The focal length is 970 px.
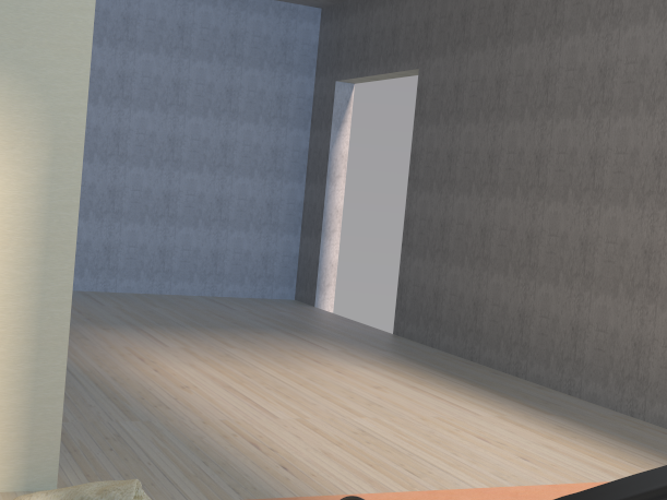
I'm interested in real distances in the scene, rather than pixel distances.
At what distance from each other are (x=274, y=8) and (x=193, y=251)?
2362mm

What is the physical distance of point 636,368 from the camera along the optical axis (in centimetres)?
526

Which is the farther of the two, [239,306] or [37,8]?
[239,306]

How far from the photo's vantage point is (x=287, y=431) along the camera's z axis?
4.20m

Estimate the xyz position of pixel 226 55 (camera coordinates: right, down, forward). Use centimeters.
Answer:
(-97, -177, 872)

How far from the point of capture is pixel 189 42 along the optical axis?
28.1 ft

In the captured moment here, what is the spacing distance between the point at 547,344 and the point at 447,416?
1.34m

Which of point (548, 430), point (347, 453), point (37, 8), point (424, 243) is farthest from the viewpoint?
point (424, 243)

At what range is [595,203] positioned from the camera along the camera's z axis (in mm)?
5622

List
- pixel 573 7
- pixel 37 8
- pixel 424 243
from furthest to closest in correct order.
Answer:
1. pixel 424 243
2. pixel 573 7
3. pixel 37 8

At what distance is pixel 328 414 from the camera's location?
461 cm

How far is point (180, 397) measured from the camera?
463 centimetres

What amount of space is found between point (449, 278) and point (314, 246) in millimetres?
2251

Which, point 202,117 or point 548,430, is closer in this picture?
point 548,430

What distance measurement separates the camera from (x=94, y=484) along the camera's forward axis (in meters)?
2.60

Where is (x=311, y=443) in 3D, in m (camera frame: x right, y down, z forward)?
(-0.09, 0.81, 4.04)

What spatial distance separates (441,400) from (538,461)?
1.11 m

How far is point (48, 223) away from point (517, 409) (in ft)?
9.77

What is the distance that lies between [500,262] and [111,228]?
365 cm

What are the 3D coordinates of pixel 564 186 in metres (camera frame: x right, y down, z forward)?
(1.38, -0.38, 5.87)

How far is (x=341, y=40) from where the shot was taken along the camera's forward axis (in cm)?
868

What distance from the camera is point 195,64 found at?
8.61m

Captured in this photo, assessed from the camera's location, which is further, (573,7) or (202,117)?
(202,117)
